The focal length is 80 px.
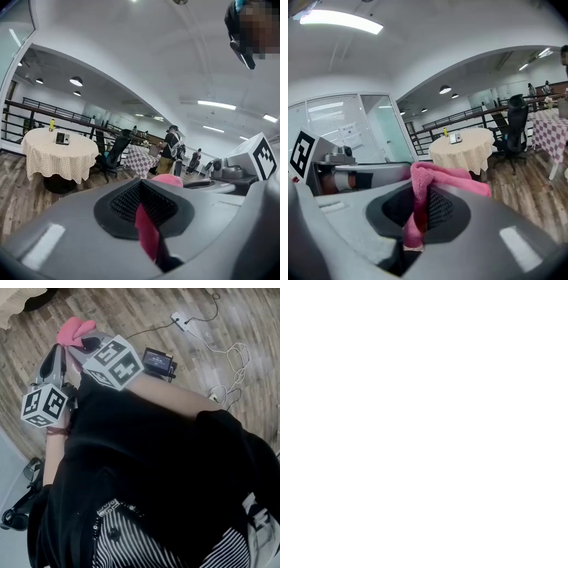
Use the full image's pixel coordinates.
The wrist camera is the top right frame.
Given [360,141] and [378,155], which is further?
[378,155]

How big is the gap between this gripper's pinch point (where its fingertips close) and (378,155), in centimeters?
209.2

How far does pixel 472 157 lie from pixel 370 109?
2.544 m

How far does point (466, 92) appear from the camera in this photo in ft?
21.376

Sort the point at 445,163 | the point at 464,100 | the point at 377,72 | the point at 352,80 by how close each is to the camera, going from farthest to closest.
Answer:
the point at 464,100 > the point at 377,72 > the point at 352,80 > the point at 445,163

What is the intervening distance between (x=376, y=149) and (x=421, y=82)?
2.139 m

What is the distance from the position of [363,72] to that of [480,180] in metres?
3.989

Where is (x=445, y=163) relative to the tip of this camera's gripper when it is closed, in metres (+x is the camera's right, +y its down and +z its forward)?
(0.248, 0.256, 0.975)

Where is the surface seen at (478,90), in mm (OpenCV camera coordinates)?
(4486, -4288, 6198)

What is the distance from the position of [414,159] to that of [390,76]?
3201 mm

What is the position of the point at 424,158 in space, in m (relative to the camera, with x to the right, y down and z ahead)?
(-0.105, 0.666, 2.964)

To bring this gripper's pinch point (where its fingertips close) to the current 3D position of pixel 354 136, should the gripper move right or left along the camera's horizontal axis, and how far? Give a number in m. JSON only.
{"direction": "left", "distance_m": 1.526}

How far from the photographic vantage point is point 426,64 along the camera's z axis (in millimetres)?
1809

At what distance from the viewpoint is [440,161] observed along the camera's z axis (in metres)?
1.154

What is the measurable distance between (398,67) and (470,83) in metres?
6.391

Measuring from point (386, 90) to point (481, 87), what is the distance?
762.0cm

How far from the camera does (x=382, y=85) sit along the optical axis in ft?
7.092

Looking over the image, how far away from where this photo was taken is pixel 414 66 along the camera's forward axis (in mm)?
1960

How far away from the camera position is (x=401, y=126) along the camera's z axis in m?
2.611

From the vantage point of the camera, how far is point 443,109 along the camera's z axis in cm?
813.8

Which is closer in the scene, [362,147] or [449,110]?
[362,147]

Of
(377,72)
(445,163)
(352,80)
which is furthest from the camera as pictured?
(377,72)

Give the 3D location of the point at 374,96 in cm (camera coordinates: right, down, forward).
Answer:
(-152.6, -126.3, 193.6)

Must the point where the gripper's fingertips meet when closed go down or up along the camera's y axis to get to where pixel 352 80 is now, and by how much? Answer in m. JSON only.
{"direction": "up", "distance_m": 1.631}

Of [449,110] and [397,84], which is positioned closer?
[397,84]

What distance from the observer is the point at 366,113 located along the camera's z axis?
1718mm

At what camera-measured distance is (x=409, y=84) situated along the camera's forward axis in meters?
2.220
